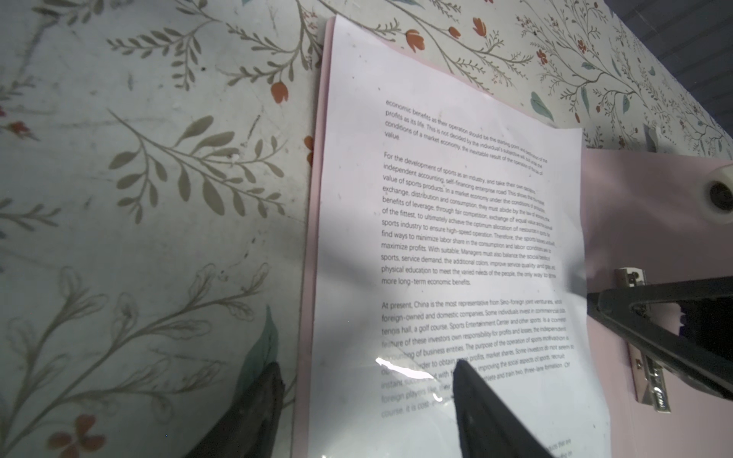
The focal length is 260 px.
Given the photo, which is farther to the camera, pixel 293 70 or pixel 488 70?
pixel 488 70

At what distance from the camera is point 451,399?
0.434 ft

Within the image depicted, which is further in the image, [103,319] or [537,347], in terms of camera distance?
[537,347]

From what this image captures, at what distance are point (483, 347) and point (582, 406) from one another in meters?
0.10

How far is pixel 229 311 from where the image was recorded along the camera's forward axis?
99 mm

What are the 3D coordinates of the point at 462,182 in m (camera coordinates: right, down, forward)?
(0.060, -0.027, 0.161)

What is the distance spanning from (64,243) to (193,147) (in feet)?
0.16

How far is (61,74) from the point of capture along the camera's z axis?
3.53 inches

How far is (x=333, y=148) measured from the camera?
0.420 feet

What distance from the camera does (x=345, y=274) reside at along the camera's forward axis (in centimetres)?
12.0

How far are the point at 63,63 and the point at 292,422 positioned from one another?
148mm

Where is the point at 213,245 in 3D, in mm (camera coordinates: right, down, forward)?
(-60, 6, 101)

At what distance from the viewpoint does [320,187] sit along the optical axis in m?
0.12

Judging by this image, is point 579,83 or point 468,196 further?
point 579,83

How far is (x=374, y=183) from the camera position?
0.441 ft

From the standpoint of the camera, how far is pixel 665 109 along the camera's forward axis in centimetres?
36.3

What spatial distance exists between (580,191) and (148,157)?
0.952 feet

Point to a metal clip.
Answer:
[643, 357]
